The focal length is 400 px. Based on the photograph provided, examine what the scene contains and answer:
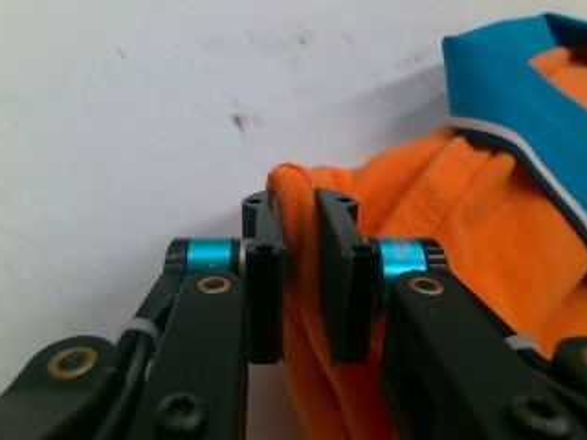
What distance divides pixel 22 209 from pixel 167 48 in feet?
0.33

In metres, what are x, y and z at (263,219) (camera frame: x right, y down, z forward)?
(-0.008, 0.000, 0.096)

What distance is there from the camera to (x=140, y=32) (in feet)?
0.57

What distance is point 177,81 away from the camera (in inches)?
6.55

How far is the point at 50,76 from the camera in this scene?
14.5 centimetres

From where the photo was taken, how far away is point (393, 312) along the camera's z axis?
0.250 feet

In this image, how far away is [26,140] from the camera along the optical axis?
127mm

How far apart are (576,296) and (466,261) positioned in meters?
0.08

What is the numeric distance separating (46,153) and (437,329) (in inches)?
5.11

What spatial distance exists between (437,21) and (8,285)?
0.30 meters

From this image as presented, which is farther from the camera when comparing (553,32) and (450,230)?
(553,32)

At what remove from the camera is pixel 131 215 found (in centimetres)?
12.8

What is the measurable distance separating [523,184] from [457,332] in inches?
4.98

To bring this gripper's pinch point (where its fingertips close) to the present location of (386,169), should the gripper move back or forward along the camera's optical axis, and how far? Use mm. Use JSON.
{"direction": "forward", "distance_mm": 41}

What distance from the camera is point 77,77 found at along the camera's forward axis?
0.488 feet

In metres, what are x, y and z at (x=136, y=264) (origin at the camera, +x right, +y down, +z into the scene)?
(-0.049, 0.014, 0.120)

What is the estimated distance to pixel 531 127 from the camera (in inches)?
6.86

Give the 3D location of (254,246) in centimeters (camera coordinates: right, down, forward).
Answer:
(-0.9, 0.6, 8.5)

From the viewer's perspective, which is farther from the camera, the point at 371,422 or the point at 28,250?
the point at 28,250

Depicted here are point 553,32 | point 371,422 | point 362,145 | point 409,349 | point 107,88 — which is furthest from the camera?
point 553,32

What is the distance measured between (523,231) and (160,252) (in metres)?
0.13

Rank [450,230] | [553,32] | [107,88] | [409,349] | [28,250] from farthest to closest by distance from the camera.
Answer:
[553,32] > [107,88] > [450,230] > [28,250] > [409,349]

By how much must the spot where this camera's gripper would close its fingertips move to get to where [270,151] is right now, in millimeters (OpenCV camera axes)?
(-10, -36, 51)

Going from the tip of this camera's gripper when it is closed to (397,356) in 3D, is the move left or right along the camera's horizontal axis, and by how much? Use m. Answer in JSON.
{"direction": "right", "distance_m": 0.019}

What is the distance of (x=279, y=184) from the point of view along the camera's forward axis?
11.1cm

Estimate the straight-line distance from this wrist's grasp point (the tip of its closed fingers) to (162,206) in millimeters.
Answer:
51

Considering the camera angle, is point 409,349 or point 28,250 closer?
point 409,349
